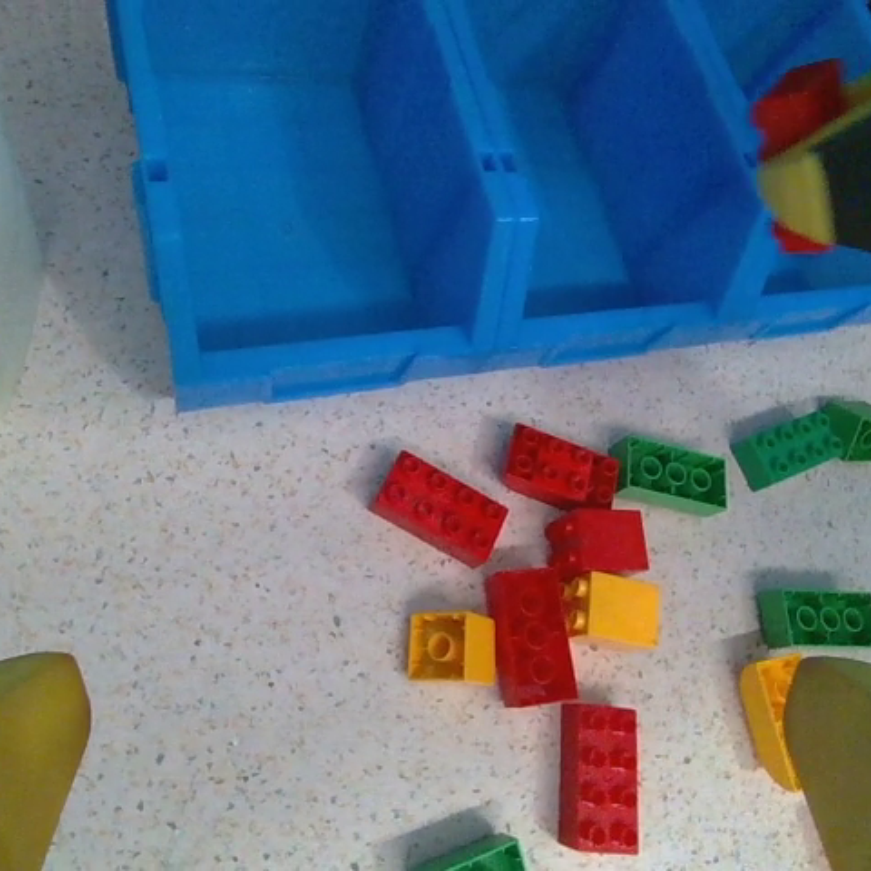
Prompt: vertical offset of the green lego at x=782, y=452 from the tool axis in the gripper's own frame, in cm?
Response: down by 13.1 cm

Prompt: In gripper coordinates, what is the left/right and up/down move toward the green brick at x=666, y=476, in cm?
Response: right by 13.0 cm, down by 12.7 cm

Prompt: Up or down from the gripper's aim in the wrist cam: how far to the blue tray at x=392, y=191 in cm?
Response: up by 1.2 cm

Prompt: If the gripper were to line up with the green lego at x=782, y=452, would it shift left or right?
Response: right

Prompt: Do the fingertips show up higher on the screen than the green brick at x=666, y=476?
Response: no

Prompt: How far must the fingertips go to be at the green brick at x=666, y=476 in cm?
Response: 33.1 cm

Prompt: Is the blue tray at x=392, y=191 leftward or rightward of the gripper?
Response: left

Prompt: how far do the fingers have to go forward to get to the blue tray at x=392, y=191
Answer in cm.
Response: 36.2 cm

